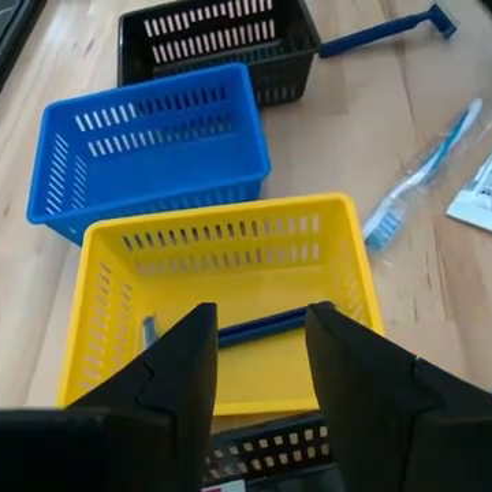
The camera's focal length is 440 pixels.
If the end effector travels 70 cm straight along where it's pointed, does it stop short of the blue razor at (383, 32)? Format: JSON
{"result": false}
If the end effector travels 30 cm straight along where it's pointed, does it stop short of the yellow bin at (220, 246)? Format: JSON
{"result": false}
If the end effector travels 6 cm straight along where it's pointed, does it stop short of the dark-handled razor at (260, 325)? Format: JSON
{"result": true}
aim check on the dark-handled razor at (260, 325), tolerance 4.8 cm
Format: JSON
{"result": false}
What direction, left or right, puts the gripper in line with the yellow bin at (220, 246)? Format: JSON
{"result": "left"}
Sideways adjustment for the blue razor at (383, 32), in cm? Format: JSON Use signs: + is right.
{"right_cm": 13.0}
